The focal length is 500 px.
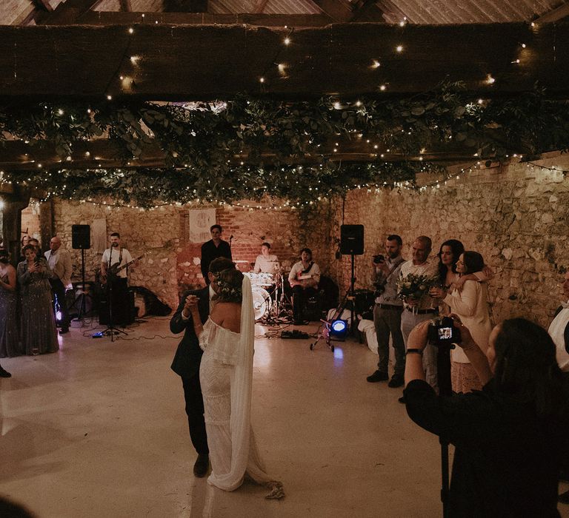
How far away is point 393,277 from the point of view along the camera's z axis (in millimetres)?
5754

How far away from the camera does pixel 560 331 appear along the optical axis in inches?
131

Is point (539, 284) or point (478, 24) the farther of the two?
point (539, 284)

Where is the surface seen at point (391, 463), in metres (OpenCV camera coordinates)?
(0.81, 1.56, 3.82)

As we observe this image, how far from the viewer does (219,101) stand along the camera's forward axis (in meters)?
3.66

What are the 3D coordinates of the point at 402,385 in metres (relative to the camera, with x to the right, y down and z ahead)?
(1.36, 1.45, 5.77)

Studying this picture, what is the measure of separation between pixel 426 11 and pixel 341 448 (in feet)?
16.3

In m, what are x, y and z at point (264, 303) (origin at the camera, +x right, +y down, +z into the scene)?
(-0.40, 0.87, 9.92)

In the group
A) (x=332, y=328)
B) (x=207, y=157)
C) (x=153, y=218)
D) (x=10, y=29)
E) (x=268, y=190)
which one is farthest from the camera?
(x=153, y=218)

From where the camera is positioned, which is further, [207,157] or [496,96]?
[207,157]

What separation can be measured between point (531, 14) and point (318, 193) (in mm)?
5076

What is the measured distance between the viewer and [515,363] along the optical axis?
1517 millimetres

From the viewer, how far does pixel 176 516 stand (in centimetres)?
312

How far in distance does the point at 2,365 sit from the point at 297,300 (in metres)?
5.14

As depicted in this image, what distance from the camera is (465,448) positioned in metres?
1.60

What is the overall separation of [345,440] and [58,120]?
132 inches

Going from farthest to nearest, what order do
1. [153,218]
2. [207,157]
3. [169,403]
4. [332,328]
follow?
[153,218] → [332,328] → [169,403] → [207,157]

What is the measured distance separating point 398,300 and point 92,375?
3855 millimetres

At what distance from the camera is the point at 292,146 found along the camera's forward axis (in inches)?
163

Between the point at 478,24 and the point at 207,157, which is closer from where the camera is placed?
the point at 478,24

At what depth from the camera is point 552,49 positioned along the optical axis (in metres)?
3.39

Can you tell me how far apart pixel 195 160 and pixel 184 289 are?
759 centimetres

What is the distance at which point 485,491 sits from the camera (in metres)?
1.56
